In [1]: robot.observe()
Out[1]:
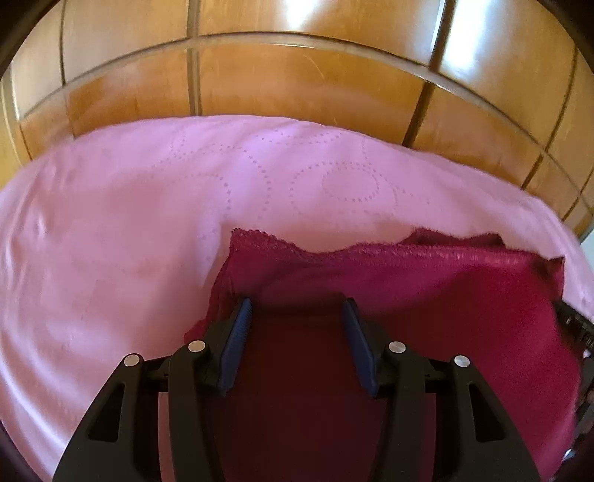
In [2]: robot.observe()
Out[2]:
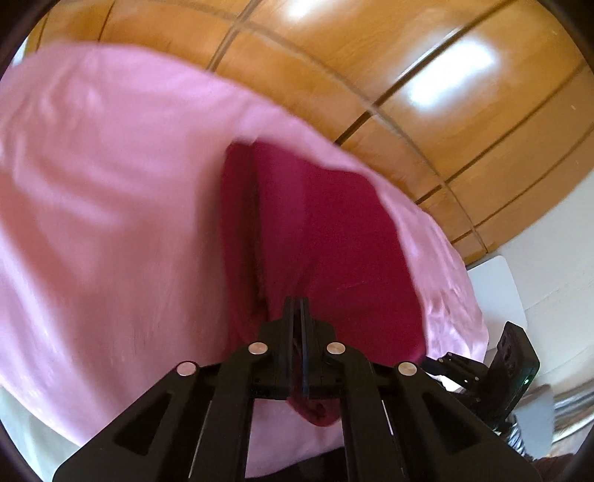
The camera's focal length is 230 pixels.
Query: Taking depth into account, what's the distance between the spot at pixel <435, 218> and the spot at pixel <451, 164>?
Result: The spot at pixel <435, 218> and the spot at pixel <451, 164> sit about 0.248 m from each other.
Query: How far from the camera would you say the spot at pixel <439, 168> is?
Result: Judging by eye, the spot at pixel <439, 168> is 0.618 m from the camera.
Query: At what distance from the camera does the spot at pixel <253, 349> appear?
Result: Looking through the camera, the spot at pixel <253, 349> is about 0.076 m away.
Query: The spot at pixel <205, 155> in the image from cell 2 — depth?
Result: The estimated depth of the spot at pixel <205, 155> in the image from cell 2 from the camera is 0.207 m.
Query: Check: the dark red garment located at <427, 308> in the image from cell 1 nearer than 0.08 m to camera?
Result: No.
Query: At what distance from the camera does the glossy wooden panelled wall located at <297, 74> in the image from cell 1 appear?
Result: The distance from the camera to the glossy wooden panelled wall located at <297, 74> in the image from cell 1 comes out to 0.285 m.
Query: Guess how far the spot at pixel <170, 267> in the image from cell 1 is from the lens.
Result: The camera sees the spot at pixel <170, 267> in the image from cell 1 at a depth of 0.130 m.
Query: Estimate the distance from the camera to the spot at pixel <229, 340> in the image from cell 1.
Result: The spot at pixel <229, 340> in the image from cell 1 appears at a camera distance of 0.082 m.
